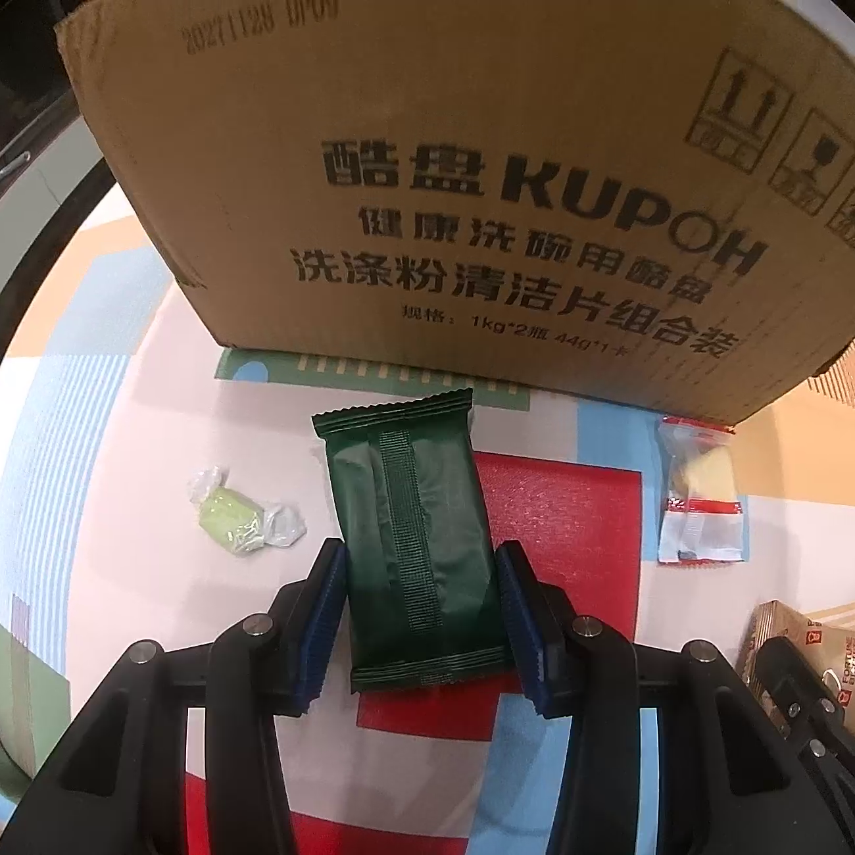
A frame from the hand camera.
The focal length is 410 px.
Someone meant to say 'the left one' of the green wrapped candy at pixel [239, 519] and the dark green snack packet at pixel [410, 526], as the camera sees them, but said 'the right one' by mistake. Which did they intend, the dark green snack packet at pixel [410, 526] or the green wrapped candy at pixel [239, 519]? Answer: the green wrapped candy
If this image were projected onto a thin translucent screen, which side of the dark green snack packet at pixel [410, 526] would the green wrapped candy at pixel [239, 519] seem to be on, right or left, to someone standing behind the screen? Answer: right
